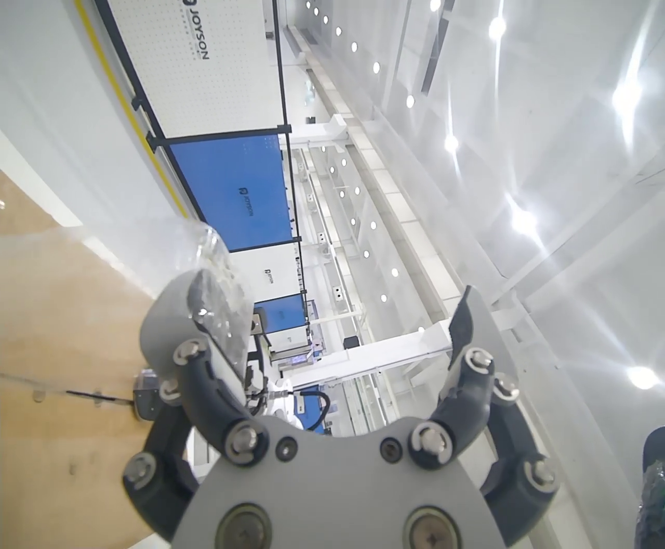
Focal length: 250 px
- Estimate depth: the point at (180, 307). Report lengths in cm.
- 9 centimeters
- Estimate depth: the point at (122, 291). Report lengths in cm.
- 24 centimeters
- Estimate depth: the point at (210, 93). Report lengths in cm.
- 182 centimeters
- Estimate depth: the point at (238, 124). Report lengths in cm.
- 205 centimeters
- Estimate depth: the point at (282, 334). Report lengths in cm.
- 509 centimeters
